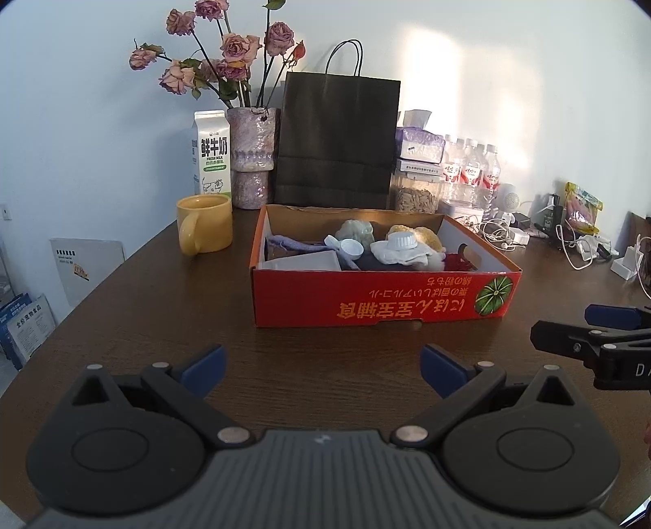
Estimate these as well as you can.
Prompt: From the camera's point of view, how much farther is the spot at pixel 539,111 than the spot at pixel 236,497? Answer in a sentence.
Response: The depth gap between the spot at pixel 236,497 and the farther spot at pixel 539,111 is 58.9 centimeters.

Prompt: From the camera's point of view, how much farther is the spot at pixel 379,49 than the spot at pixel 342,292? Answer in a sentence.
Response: The depth gap between the spot at pixel 342,292 and the farther spot at pixel 379,49 is 29.6 centimeters.

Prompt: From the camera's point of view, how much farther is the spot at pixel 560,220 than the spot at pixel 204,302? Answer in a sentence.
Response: The depth gap between the spot at pixel 204,302 and the farther spot at pixel 560,220 is 35.2 centimeters.

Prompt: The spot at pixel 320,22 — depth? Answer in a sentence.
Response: The scene depth at the spot at pixel 320,22 is 56.8 centimeters.

